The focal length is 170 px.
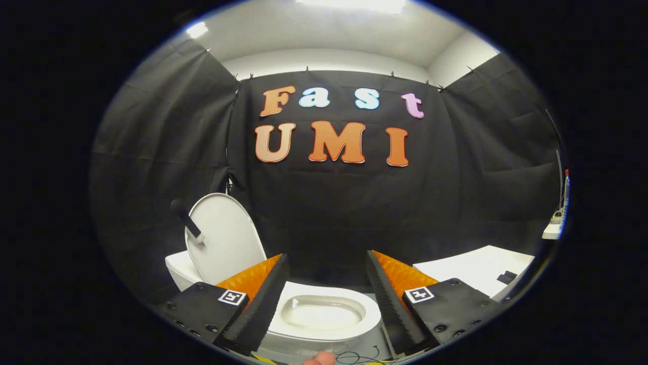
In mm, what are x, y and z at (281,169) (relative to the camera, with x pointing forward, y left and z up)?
(1091, 334, 154)

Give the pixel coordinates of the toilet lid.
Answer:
[227,239]

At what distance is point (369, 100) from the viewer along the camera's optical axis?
1016 millimetres

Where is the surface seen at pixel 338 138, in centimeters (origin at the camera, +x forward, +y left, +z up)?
(103.8, -5.4, 38.3)

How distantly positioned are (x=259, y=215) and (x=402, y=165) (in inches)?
42.65

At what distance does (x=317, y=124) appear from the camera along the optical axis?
3.447 feet

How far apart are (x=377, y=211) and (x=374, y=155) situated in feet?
1.362

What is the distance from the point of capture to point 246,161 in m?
1.134

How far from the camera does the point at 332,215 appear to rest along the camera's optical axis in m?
1.065

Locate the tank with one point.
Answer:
(177, 268)

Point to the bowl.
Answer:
(321, 312)

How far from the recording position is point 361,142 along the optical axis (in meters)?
1.023

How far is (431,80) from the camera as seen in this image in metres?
0.987

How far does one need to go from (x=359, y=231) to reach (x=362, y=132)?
29.36 inches

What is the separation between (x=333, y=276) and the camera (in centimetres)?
110.0

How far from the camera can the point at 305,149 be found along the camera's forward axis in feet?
3.498

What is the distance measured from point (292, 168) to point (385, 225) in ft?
2.465
